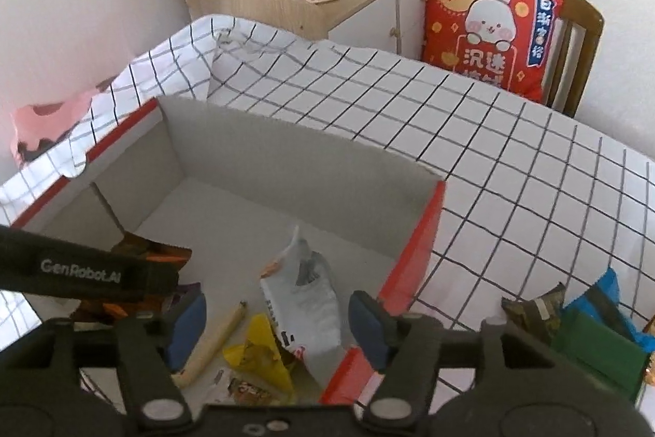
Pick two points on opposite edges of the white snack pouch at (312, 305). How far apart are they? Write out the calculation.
Real size ≈ 4.8 cm
Opposite edges: (270, 318), (337, 298)
Size in the image = √((337 − 270)² + (318 − 298)²) = 70 px
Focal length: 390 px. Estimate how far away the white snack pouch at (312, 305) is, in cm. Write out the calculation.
Depth = focal length × real size / size in the image = 390 × 4.8 / 70 = 26.7 cm
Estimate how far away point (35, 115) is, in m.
0.559
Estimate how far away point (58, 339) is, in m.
0.074
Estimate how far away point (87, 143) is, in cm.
48.1
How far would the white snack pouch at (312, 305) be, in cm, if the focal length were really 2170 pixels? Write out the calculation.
Depth = focal length × real size / size in the image = 2170 × 4.8 / 70 = 148.8 cm
